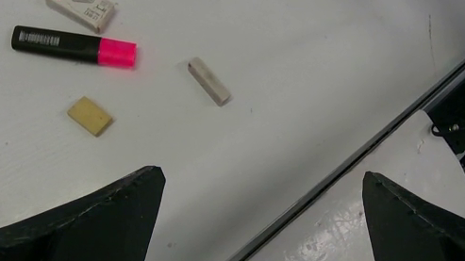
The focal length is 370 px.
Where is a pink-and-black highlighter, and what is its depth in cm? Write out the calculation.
Position in the image: (74, 47)
Endpoints: (72, 59), (76, 34)
Size in pixels = √((76 - 72)² + (59 - 34)²) = 25 px
Actual size ≈ 2.4 cm
Depth = focal length × actual size / size in pixels = 370 × 2.4 / 25 = 35.5 cm
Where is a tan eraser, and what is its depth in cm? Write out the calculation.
Position in the image: (90, 117)
Endpoints: (74, 103), (106, 128)
Size in pixels = √((106 - 74)² + (128 - 103)²) = 41 px
Actual size ≈ 3.6 cm
Depth = focal length × actual size / size in pixels = 370 × 3.6 / 41 = 32.5 cm
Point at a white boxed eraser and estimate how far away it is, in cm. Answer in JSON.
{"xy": [82, 4], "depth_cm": 35.3}
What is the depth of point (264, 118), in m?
0.411
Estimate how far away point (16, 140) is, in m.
0.319
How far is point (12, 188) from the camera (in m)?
0.310
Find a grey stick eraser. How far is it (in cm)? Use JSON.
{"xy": [207, 82], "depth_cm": 38.1}
